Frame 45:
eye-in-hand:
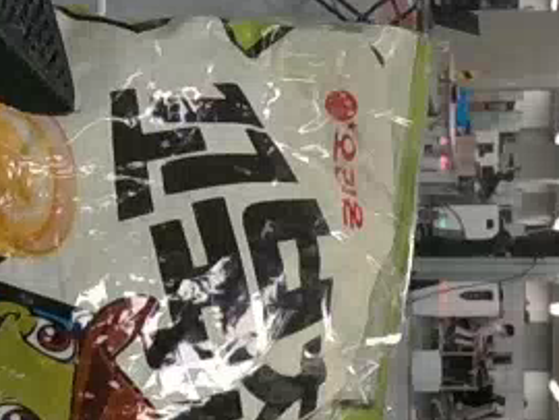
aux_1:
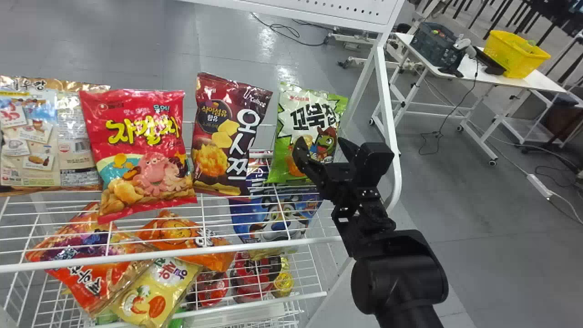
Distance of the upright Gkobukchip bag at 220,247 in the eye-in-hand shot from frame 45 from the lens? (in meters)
0.215
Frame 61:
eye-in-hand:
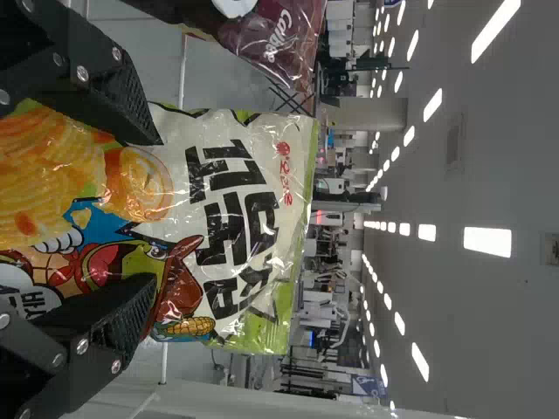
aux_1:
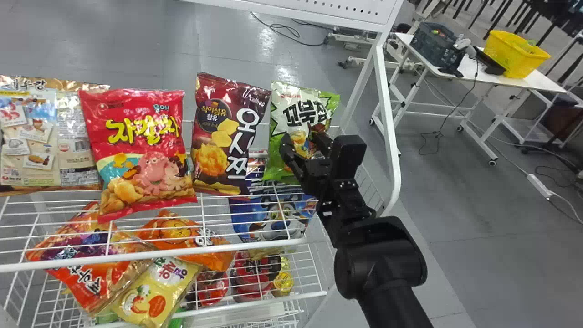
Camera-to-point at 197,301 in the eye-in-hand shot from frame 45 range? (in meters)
0.211
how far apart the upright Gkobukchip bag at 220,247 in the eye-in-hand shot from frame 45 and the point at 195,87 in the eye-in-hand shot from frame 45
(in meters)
0.044
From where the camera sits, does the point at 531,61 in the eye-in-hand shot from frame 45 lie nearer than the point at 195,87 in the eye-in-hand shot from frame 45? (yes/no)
no
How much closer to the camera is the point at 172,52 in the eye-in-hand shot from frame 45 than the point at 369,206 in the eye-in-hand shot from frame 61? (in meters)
3.913
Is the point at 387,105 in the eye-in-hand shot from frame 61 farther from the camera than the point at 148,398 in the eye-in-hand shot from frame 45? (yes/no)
yes
